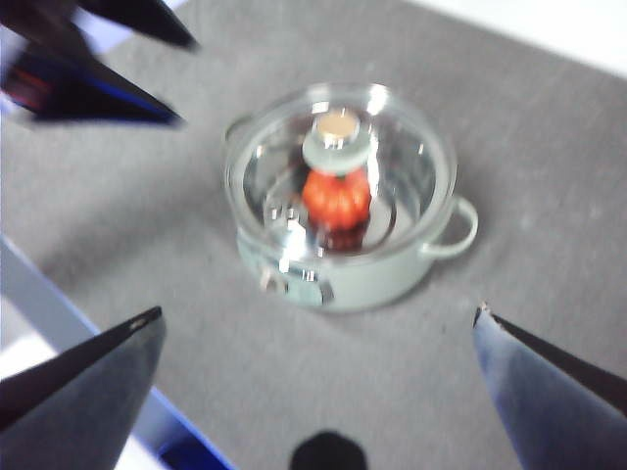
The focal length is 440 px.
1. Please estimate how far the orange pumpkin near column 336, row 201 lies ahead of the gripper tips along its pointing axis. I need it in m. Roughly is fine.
0.35
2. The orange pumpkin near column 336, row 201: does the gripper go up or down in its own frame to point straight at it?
down
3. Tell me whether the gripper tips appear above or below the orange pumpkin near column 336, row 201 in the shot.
below
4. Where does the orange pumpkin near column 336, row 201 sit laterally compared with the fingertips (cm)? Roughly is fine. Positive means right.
+2
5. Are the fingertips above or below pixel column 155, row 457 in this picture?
above
